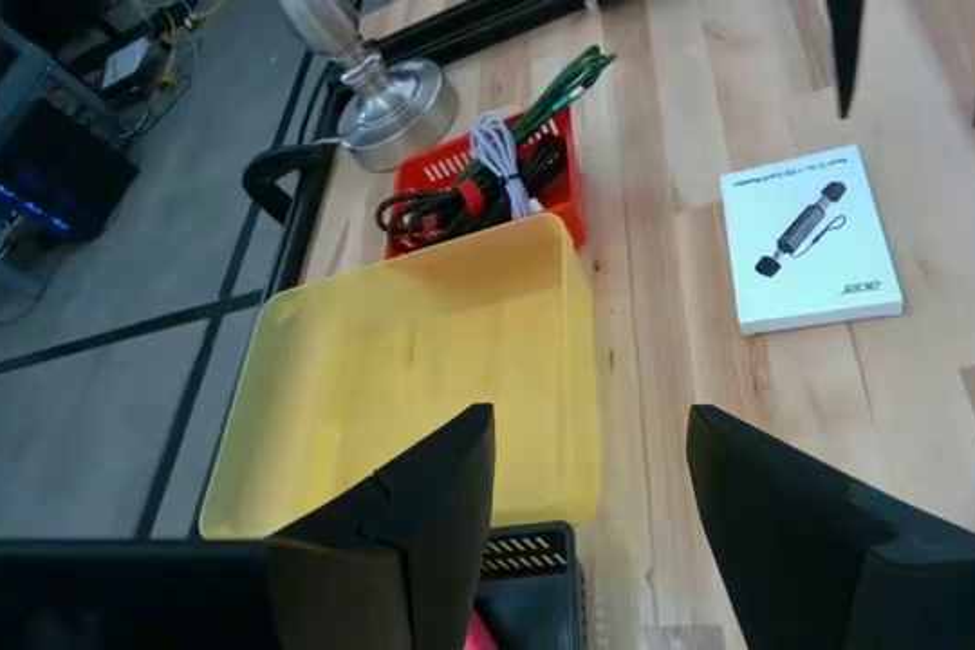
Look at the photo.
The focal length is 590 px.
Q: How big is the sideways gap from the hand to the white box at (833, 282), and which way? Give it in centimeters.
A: 15.1 centimeters right
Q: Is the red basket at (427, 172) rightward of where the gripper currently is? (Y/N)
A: N
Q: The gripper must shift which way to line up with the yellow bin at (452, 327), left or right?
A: left
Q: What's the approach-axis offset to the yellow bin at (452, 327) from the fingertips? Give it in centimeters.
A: 32.6 centimeters
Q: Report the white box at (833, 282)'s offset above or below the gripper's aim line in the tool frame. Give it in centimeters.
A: 3.0 centimeters down
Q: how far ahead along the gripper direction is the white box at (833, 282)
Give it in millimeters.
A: 218 millimeters
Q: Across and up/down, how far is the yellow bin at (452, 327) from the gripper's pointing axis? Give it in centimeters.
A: 8.0 centimeters left; 9.5 centimeters down
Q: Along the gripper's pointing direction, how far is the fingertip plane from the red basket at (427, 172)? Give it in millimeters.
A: 409 millimeters
